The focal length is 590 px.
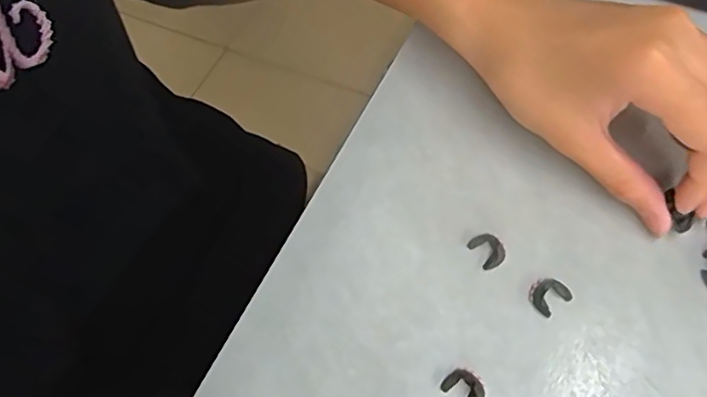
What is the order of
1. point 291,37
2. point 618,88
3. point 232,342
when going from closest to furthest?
point 618,88
point 232,342
point 291,37

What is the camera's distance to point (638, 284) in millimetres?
253

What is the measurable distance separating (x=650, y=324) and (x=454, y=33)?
0.155 metres

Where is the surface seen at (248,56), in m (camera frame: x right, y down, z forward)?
(-0.233, -0.317, 1.327)

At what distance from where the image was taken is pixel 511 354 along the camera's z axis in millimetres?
244

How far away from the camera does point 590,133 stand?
25.1cm

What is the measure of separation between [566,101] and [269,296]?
0.497 feet

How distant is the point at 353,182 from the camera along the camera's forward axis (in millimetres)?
284

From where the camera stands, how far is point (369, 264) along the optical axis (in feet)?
0.873

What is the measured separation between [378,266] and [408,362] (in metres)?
0.044

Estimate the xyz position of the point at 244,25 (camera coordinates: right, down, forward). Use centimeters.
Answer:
(-24.2, -38.5, 132.5)

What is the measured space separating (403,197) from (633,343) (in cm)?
11.6

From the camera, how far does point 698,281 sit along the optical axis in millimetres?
252

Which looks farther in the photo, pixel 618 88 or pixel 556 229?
pixel 556 229

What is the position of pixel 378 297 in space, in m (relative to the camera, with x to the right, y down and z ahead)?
(0.011, 0.043, 0.258)

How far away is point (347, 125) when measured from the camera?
126.8 cm

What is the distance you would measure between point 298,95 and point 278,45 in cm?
11.8

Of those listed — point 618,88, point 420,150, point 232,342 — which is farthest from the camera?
point 420,150

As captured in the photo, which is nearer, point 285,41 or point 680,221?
point 680,221

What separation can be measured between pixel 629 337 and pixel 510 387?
0.055 meters

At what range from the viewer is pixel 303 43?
1.321 metres

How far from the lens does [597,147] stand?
0.253 m

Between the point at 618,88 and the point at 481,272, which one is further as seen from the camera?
the point at 481,272
